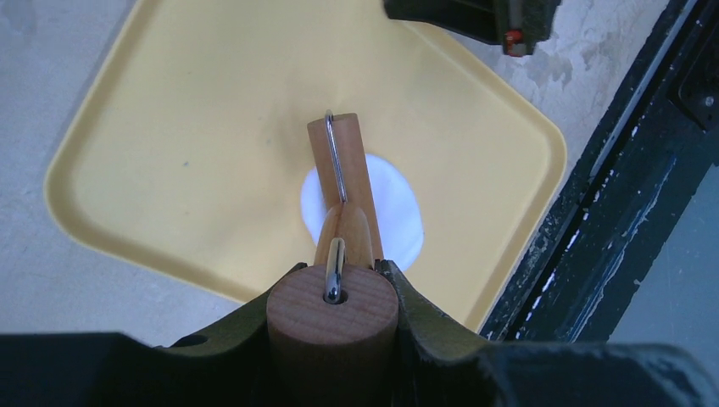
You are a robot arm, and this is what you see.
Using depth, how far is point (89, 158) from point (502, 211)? 288 mm
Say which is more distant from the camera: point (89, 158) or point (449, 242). Point (449, 242)
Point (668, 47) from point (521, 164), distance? 187 mm
